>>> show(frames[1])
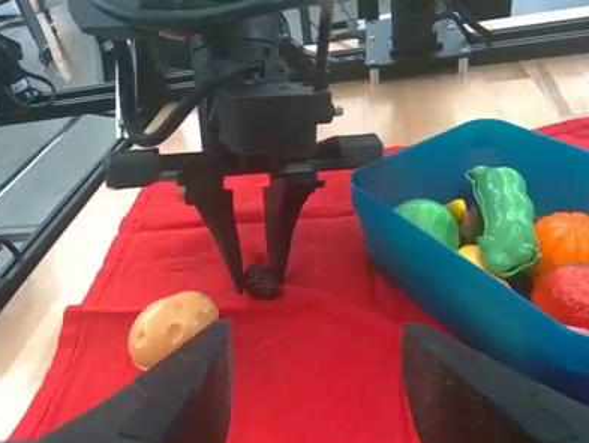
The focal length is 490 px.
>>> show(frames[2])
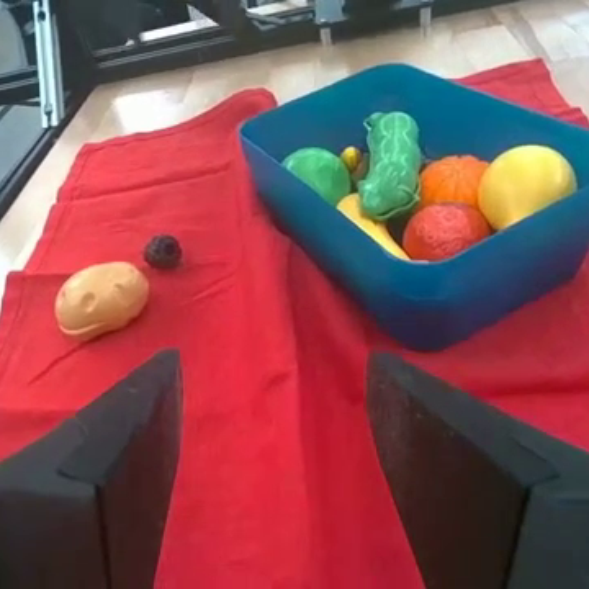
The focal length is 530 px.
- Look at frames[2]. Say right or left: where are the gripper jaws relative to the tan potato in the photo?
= right
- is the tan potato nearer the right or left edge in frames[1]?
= left
